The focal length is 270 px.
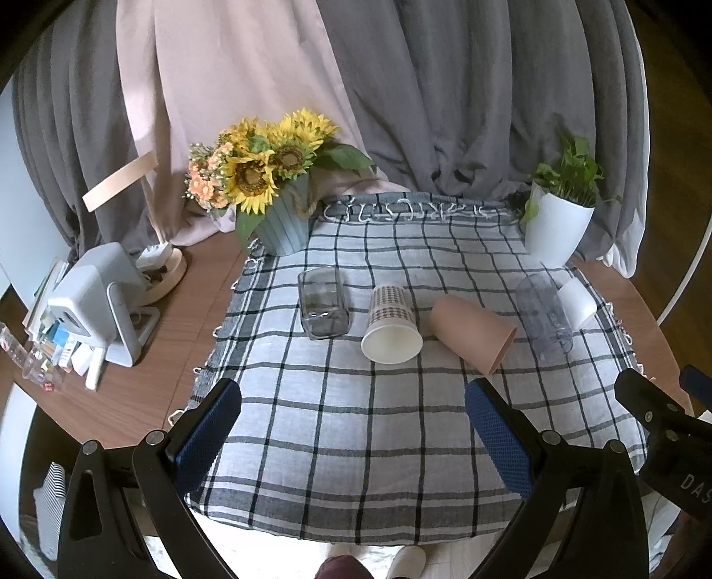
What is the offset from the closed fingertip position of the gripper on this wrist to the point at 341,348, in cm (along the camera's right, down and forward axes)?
(-1.6, 2.9, 24.1)

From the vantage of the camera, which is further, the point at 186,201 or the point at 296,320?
the point at 186,201

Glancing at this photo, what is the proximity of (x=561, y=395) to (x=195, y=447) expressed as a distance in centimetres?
40.2

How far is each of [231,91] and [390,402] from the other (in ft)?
2.02

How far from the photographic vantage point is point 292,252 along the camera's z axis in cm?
54.1

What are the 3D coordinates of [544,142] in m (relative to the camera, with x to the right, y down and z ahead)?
(0.421, -0.352, 0.415)

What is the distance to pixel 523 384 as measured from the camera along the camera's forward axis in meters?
0.30

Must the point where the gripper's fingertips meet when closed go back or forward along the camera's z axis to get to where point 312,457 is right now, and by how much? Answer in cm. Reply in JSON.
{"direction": "forward", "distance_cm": 13.9}

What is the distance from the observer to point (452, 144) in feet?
1.57

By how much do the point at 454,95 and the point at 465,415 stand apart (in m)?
0.56

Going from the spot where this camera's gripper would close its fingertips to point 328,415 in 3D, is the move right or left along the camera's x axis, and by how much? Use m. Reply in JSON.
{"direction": "left", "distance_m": 0.029}

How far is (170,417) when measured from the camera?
1.002 ft

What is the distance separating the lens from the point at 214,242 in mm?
633

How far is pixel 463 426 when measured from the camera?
10.90 inches

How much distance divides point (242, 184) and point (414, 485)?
1.482 ft

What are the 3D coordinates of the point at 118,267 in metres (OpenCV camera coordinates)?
(-0.385, -0.058, 0.324)

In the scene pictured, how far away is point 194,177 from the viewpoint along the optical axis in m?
0.34

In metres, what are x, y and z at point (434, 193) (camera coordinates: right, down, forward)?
(0.190, -0.252, 0.581)

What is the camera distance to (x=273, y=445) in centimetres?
28.1

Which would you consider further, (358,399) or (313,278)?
(313,278)

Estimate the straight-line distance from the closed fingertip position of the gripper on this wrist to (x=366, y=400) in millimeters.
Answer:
203

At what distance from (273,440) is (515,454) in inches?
11.35

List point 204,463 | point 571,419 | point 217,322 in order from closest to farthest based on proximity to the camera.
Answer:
point 204,463 < point 571,419 < point 217,322

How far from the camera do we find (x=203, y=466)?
69 mm

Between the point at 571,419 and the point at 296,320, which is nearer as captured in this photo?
the point at 571,419

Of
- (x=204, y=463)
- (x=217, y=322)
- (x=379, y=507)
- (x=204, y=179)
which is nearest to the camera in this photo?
(x=204, y=463)

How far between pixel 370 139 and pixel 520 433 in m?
0.64
